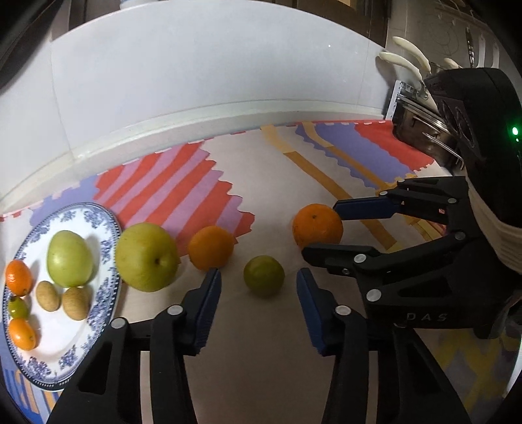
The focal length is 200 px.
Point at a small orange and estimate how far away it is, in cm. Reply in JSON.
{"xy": [211, 248], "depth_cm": 13.6}
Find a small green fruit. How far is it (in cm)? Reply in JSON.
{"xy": [263, 274], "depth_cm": 12.5}
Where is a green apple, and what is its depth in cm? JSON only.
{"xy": [147, 259], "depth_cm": 11.0}
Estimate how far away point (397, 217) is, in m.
0.202
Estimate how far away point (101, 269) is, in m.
0.128
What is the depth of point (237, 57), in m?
0.221
